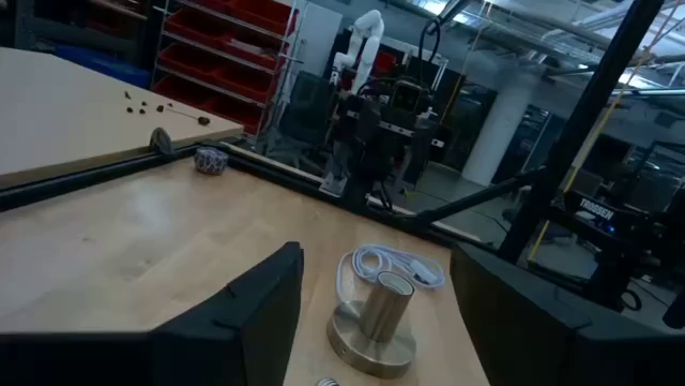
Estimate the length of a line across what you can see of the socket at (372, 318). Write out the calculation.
Real span ≈ 9.0 cm
Edges: (341, 303), (415, 340)
Span in pixels = √((415 − 341)² + (340 − 303)²) = 83 px
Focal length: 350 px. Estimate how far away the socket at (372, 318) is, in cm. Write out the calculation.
Distance from the camera = focal length × real span / span in pixels = 350 × 9.0 / 83 = 38.0 cm
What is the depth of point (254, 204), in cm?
61.0
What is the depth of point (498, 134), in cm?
526.6
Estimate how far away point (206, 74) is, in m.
3.537
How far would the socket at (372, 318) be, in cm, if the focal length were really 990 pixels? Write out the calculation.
Distance from the camera = focal length × real span / span in pixels = 990 × 9.0 / 83 = 107.3 cm
